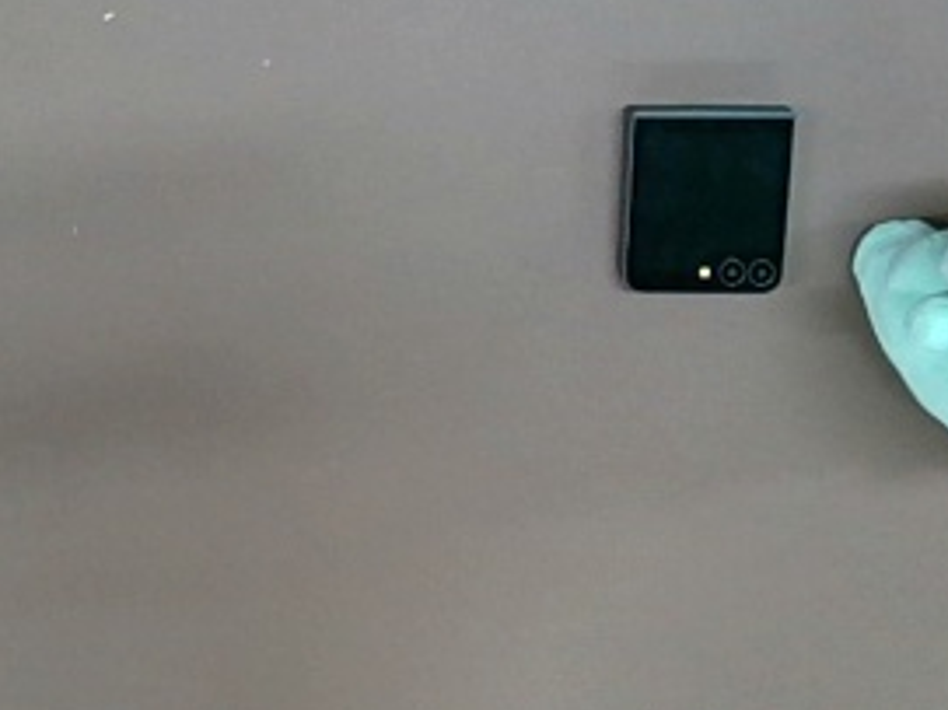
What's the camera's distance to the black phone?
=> around 59.6 centimetres
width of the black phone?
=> around 7.2 centimetres
